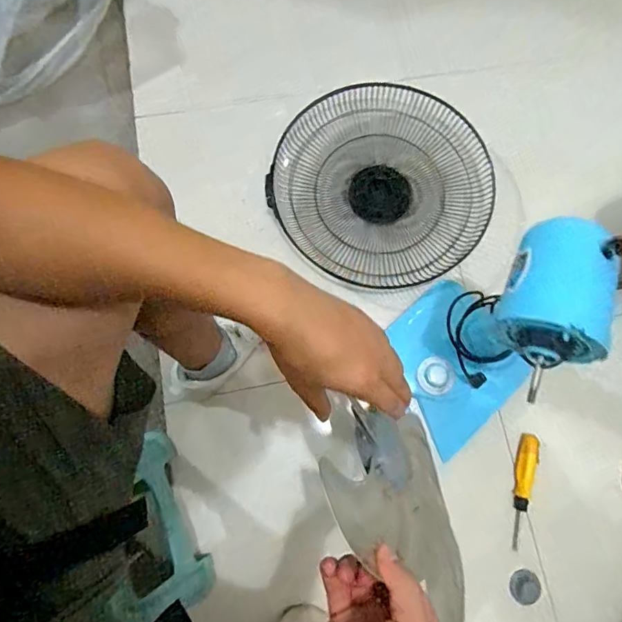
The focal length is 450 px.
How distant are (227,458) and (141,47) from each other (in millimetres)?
910

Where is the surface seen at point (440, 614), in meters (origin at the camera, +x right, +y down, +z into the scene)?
(0.124, 0.286, 0.438)

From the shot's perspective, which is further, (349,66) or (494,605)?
(349,66)

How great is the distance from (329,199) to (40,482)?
0.680 metres

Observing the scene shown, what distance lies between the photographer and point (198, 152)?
1.006 m

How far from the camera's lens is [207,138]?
0.989 meters

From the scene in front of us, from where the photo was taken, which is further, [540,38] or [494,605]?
[540,38]

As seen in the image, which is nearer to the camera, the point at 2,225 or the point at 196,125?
the point at 2,225

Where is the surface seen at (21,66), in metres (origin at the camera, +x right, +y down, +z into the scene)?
(-0.616, -0.523, 0.974)

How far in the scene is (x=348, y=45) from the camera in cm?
107.3

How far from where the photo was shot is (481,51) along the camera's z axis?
1001 mm

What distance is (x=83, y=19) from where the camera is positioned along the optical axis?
3.137 feet

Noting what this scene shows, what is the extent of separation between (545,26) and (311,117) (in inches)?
22.82

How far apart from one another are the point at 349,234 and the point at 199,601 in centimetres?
68.2

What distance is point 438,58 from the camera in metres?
1.029

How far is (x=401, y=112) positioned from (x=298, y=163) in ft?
0.821

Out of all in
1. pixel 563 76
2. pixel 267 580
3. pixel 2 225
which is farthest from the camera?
pixel 563 76

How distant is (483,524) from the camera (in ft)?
2.639

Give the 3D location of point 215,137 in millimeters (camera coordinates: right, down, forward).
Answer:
(-208, -380, 985)

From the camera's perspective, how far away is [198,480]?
813mm

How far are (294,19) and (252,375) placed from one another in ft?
2.808

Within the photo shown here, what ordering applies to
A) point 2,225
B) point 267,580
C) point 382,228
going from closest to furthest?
1. point 2,225
2. point 267,580
3. point 382,228

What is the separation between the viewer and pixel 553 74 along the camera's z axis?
1026 millimetres
